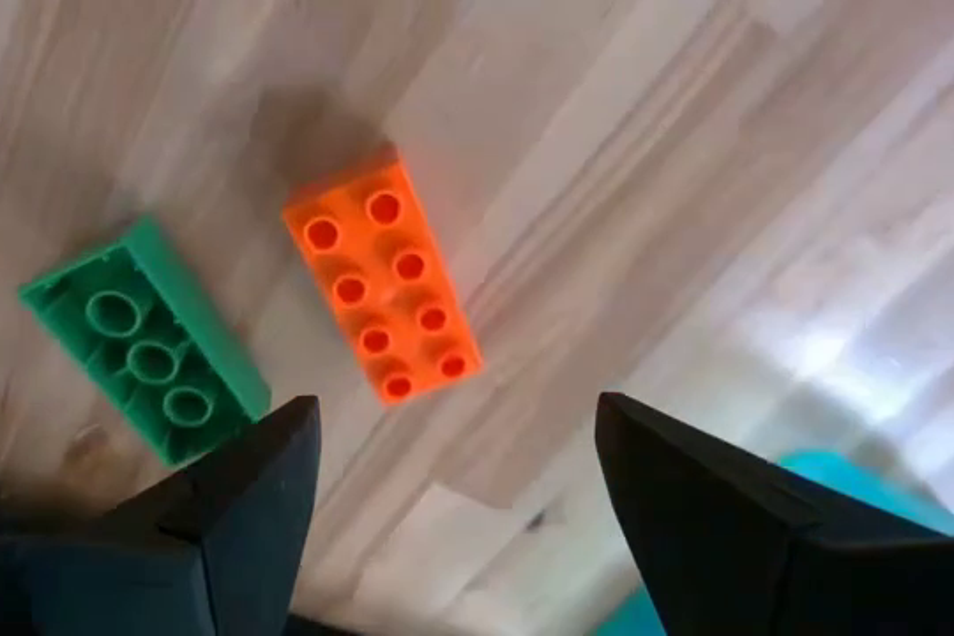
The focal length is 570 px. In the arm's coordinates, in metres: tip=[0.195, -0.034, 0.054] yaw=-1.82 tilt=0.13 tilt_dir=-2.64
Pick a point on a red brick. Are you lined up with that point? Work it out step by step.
Red brick: at (384, 280)
Spot straight below the gripper: (437, 322)
Offset right in the picture ≈ -0.013 m
Offset up in the picture ≈ 0.011 m
Picture right, in the arm's axes = (cos(yaw), sin(yaw)) = (cos(-1.82), sin(-1.82)) = (-0.247, -0.969)
Picture up, in the arm's axes = (-sin(yaw), cos(yaw)) = (0.969, -0.247)
Move = offset right * picture right + offset up * picture up = -0.013 * (-0.247, -0.969) + 0.011 * (0.969, -0.247) = (0.014, 0.010) m
Goal = tip + move = (0.195, -0.034) + (0.014, 0.010) = (0.209, -0.024) m
Distance to move = sqrt(0.014^2 + 0.010^2) = 0.017 m
Lined up (within 0.02 m)? 0.017 < 0.02, so yes
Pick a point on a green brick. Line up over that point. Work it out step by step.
Green brick: at (145, 345)
Spot straight below the gripper: (437, 322)
Offset right in the picture ≈ -0.075 m
Offset up in the picture ≈ -0.008 m
Picture right, in the arm's axes = (cos(yaw), sin(yaw)) = (cos(-1.82), sin(-1.82)) = (-0.247, -0.969)
Picture up, in the arm's axes = (-sin(yaw), cos(yaw)) = (0.969, -0.247)
Move = offset right * picture right + offset up * picture up = -0.075 * (-0.247, -0.969) + (-0.008) * (0.969, -0.247) = (0.011, 0.075) m
Goal = tip + move = (0.195, -0.034) + (0.011, 0.075) = (0.206, 0.041) m
Distance to move = sqrt(0.011^2 + 0.075^2) = 0.076 m
Lined up to begin with (within 0.02 m)? 0.076 >= 0.02, so no
